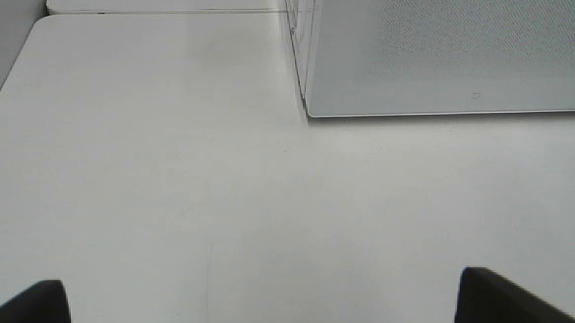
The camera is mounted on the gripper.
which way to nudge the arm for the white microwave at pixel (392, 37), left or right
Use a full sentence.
To center on the white microwave at pixel (392, 37), the arm must translate right.
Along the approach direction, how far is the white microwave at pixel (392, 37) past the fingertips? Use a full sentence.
Along the tool axis, the white microwave at pixel (392, 37) sits beyond the tool tip by 40 centimetres.
